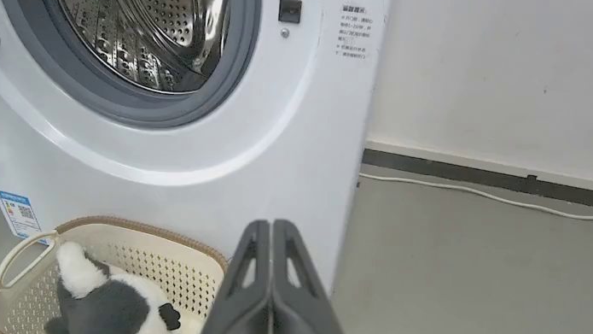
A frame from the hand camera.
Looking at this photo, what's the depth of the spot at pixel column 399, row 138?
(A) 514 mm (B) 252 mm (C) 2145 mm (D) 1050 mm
(D) 1050 mm
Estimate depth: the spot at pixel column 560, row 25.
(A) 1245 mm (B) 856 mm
(B) 856 mm
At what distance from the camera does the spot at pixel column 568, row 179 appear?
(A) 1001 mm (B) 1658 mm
(A) 1001 mm
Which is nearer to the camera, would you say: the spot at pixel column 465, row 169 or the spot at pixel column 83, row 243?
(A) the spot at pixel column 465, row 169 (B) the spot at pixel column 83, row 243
(B) the spot at pixel column 83, row 243
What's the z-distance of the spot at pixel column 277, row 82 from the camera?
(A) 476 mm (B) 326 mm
(A) 476 mm
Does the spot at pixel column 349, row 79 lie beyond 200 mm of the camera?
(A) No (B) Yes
(B) Yes
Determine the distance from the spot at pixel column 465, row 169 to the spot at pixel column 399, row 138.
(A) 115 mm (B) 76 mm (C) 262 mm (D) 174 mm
(D) 174 mm
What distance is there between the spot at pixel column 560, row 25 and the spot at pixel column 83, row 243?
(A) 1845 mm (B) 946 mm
(B) 946 mm
